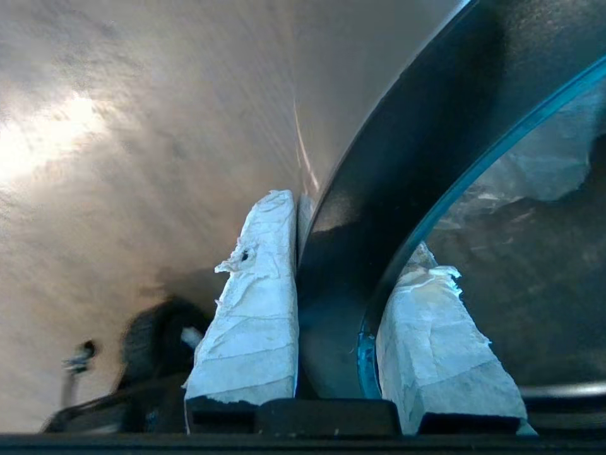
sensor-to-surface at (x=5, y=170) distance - 20.0in
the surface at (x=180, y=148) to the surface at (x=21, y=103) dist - 7.3in
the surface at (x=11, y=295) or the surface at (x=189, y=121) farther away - the surface at (x=11, y=295)
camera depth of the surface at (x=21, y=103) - 17.9in
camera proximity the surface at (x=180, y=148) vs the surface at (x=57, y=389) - the surface at (x=180, y=148)
